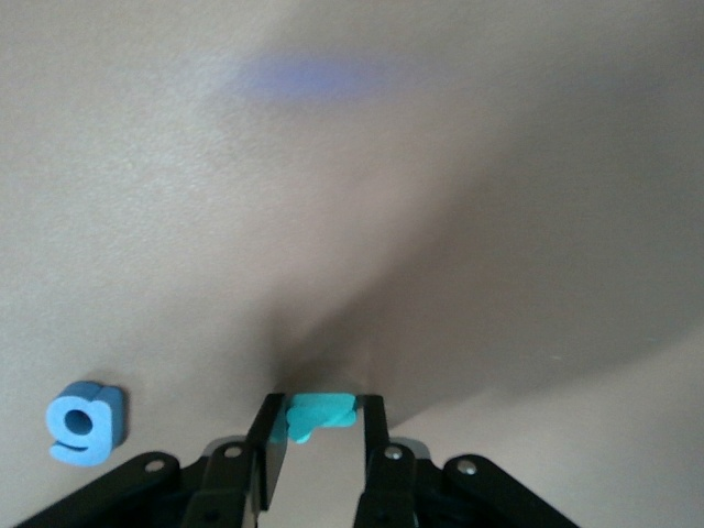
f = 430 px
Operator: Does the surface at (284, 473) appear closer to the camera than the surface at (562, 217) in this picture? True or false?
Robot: false
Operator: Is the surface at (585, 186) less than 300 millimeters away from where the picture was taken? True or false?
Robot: true
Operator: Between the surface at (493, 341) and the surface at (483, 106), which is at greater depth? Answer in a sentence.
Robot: In terms of distance to the camera, between the surface at (493, 341) and the surface at (483, 106) the larger belongs to the surface at (493, 341).
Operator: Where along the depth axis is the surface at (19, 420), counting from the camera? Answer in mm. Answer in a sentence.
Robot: The z-distance from the camera to the surface at (19, 420) is 165 millimeters.
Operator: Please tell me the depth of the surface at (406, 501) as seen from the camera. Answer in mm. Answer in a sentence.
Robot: From the lens, the surface at (406, 501) is about 92 millimeters away.
